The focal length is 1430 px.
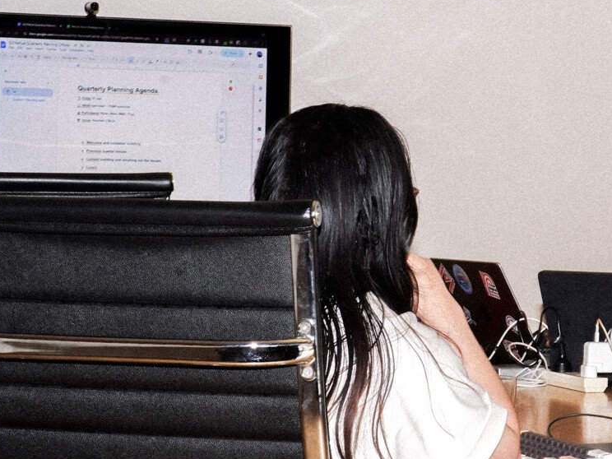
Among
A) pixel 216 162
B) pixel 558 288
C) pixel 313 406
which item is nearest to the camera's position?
pixel 313 406

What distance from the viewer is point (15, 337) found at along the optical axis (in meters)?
1.68

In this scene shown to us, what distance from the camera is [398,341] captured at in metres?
1.79

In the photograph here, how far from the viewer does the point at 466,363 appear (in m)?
1.98

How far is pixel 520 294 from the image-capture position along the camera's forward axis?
18.6ft

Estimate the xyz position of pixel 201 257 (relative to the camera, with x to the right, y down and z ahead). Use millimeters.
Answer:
(-114, 31, 1619)

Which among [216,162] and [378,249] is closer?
[378,249]

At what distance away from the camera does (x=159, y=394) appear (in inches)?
65.2

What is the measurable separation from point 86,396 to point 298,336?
266mm

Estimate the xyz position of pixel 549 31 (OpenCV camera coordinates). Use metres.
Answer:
(0.97, -0.79, 5.66)

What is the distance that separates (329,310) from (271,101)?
137 inches

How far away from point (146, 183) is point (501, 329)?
907 millimetres

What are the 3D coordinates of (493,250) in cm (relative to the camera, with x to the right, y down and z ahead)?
(74, 8, 562)

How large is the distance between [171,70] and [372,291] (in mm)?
3372

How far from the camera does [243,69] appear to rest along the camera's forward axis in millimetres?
5178

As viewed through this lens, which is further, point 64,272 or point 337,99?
point 337,99

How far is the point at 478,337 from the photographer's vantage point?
336cm

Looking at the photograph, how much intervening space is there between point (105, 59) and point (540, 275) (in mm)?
2327

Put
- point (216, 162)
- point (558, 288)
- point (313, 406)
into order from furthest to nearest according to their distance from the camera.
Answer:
point (216, 162), point (558, 288), point (313, 406)

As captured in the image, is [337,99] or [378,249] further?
[337,99]

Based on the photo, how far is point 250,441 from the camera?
1.64 meters

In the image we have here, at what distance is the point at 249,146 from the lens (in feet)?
17.0

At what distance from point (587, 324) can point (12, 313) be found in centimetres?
169
